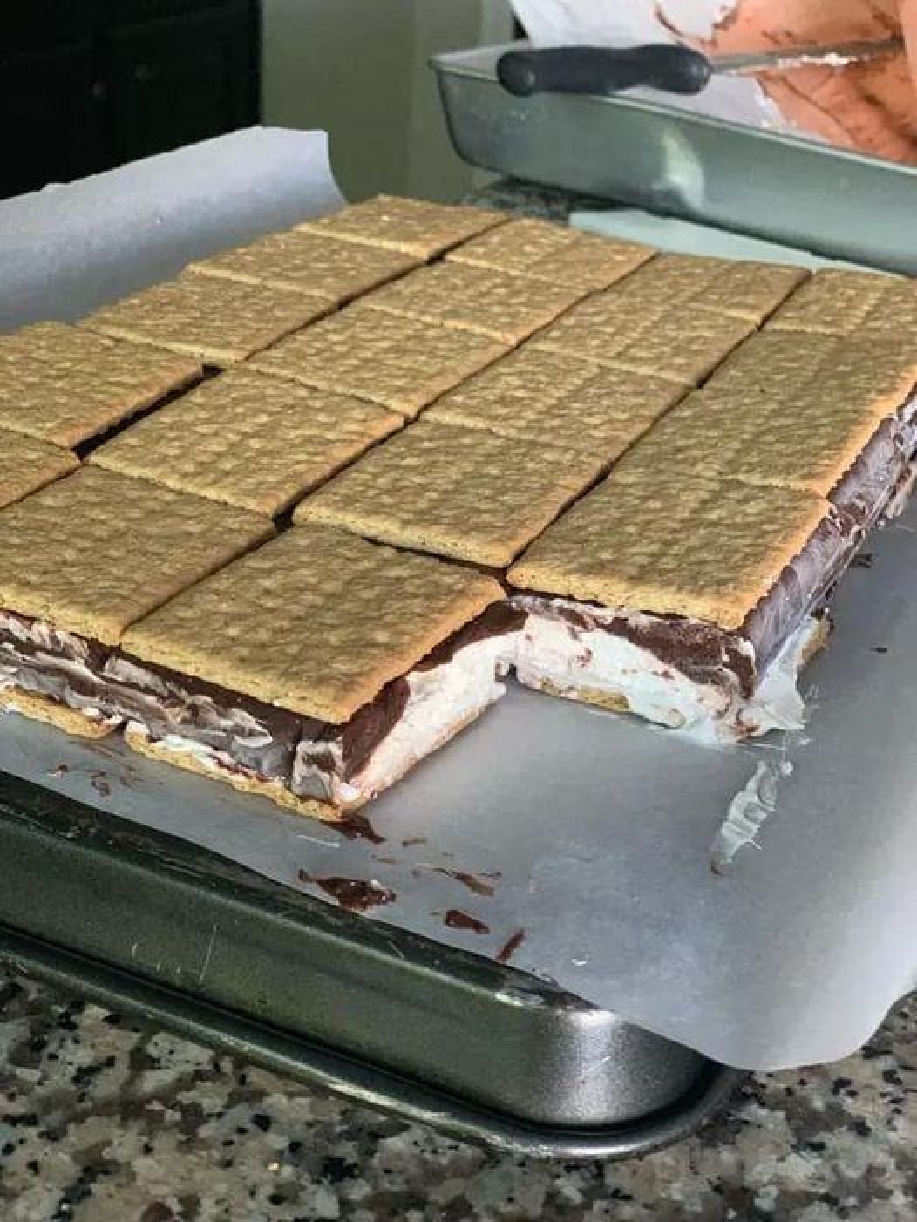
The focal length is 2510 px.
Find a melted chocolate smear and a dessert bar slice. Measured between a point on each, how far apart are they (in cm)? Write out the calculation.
Melted chocolate smear: at (353, 891), depth ~ 52.1 cm
Dessert bar slice: at (314, 670), depth ~ 55.0 cm
Gap in the image plane ~ 4.6 cm
Depth gap = 55.0 - 52.1 = 2.9 cm
Total distance = sqrt(gap in the image plane**2 + depth gap**2) = sqrt(4.6**2 + 2.9**2) = 5.4 cm
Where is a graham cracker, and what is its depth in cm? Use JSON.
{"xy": [312, 621], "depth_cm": 57.1}
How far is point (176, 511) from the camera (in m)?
0.620
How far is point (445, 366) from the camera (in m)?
0.704
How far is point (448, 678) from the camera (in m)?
0.579
